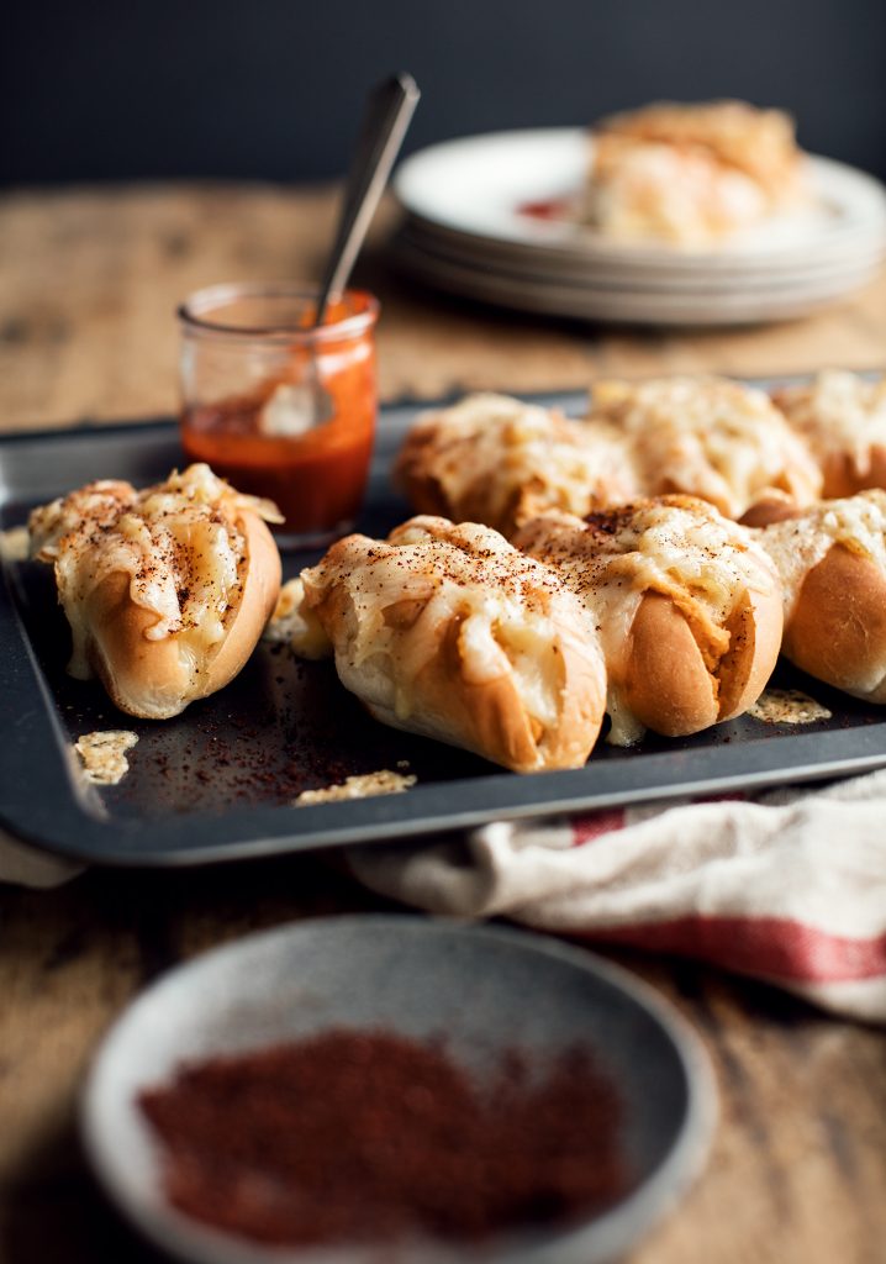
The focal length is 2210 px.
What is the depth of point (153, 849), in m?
0.539
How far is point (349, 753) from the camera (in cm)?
62.0
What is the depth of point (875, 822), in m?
0.580
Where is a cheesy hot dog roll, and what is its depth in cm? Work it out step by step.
Location: (462, 641)
Opposite edges: (322, 561), (597, 725)
Apparent span = √((597 − 322)² + (725 − 561)²) = 320 px
Actual span ≈ 8.8 cm
Depth = focal length × actual span / apparent span = 2210 × 8.8 / 320 = 60.8 cm
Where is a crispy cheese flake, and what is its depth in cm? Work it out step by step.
Location: (358, 788)
Opposite edges: (294, 800), (415, 778)
Apparent span = √((415 − 294)² + (800 − 778)²) = 123 px
Actual span ≈ 3.4 cm
Depth = focal length × actual span / apparent span = 2210 × 3.4 / 123 = 61.1 cm
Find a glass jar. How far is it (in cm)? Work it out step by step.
Location: (281, 401)
Opposite edges: (240, 284), (332, 537)
Apparent span = √((332 − 240)² + (537 − 284)²) = 269 px
Actual span ≈ 9.3 cm
Depth = focal length × actual span / apparent span = 2210 × 9.3 / 269 = 76.4 cm
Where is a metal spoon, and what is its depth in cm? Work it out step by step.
Location: (348, 246)
Opposite edges: (288, 432), (401, 75)
Apparent span = √((401 − 288)² + (432 − 75)²) = 374 px
Actual span ≈ 13.3 cm
Depth = focal length × actual span / apparent span = 2210 × 13.3 / 374 = 78.6 cm
